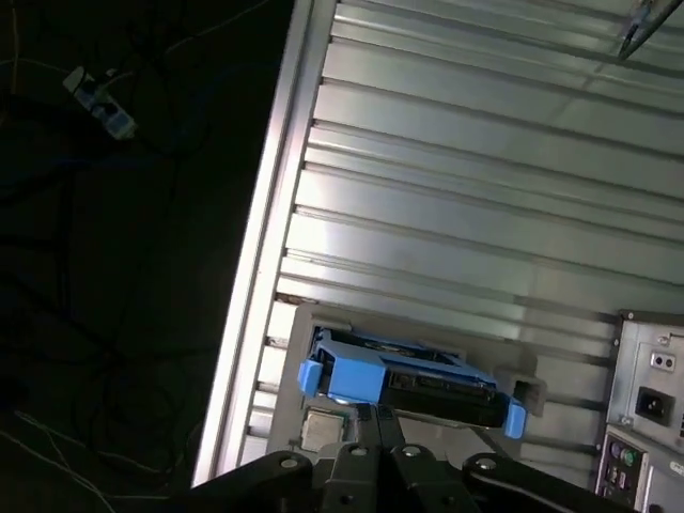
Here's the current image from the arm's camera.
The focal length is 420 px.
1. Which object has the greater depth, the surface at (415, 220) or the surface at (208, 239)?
The surface at (208, 239) is more distant.
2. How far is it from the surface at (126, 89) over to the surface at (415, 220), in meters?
Close to 1.167 m.
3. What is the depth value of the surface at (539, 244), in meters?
It's 0.382 m away.
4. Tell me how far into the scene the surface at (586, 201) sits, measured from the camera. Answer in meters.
Approximately 0.385 m.
